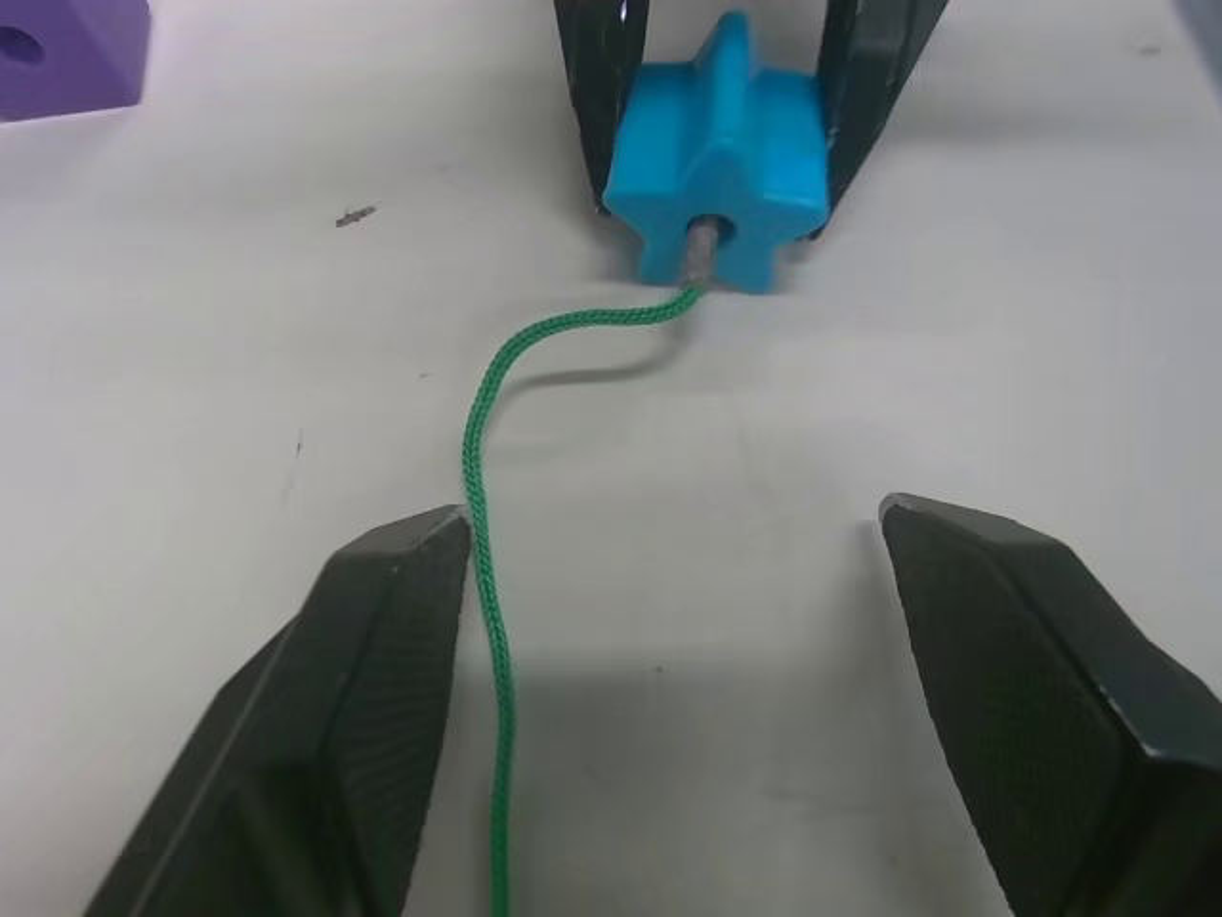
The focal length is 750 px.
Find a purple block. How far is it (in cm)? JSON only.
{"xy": [73, 56], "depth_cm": 13.9}
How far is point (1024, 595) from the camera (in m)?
0.066
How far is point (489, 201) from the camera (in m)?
0.132
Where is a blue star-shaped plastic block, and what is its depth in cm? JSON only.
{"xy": [718, 138], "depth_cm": 9.8}
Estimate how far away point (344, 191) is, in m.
0.136
